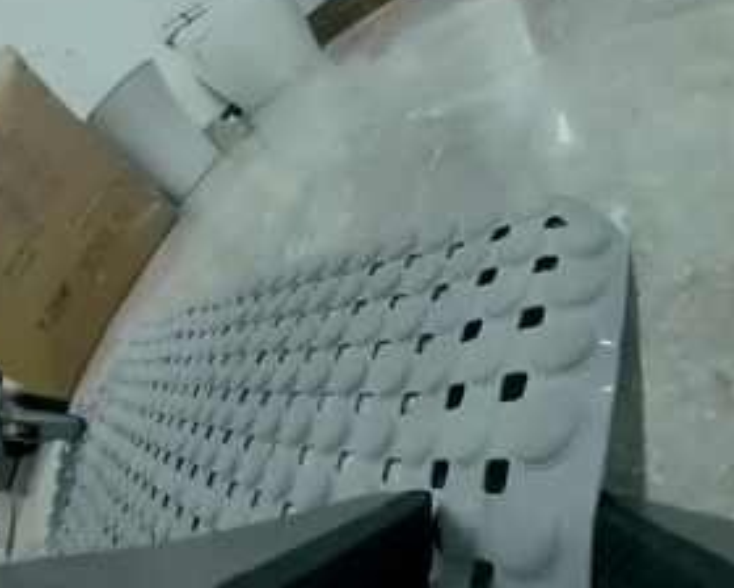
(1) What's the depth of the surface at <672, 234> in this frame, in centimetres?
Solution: I'd say 11.7 cm.
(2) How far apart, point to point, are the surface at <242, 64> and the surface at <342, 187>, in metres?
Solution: Close to 1.694 m.
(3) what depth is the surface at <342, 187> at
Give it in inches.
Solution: Looks like 14.5 in.
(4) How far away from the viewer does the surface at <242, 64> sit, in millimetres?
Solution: It's 1692 mm away.
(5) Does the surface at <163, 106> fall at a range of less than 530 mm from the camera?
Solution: no
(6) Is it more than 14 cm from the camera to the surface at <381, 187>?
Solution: yes
